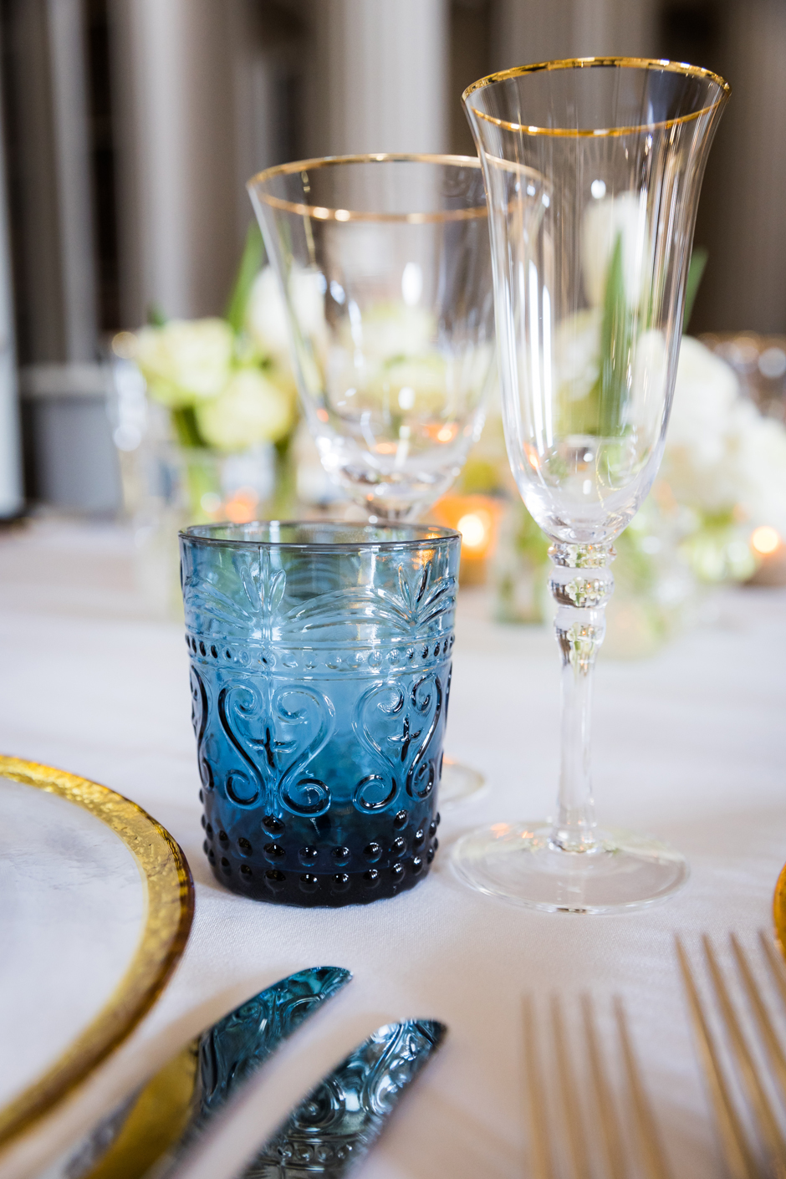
| the embossed blue tumbler @ (318,701)-to-white flower arrangement @ (227,367) depth gap (metres) | 0.400 |
| the wine glass stem @ (578,666) distance to camera (metres) | 0.406 |
| the spot at pixel (529,599) vs the champagne flute base @ (567,871) closest | champagne flute base @ (567,871) |
| viewer distance to the spot at pixel (643,289) (metres) | 0.393 |
| range to the spot at pixel (291,830) (metres) | 0.371 |
| the spot at pixel (371,752) camera depth (metres) | 0.373 |
| est. distance the spot at pixel (529,599) to the white flower arrangement @ (227,367) (metres) | 0.210 |
